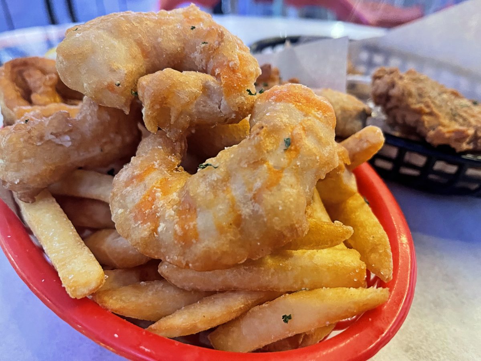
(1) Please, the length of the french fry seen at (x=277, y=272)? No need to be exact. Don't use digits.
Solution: Sixty-nine millimetres
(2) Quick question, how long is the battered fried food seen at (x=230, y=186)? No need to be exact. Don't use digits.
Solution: Seventy-one millimetres
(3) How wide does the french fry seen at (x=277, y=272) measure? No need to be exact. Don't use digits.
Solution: Thirteen millimetres
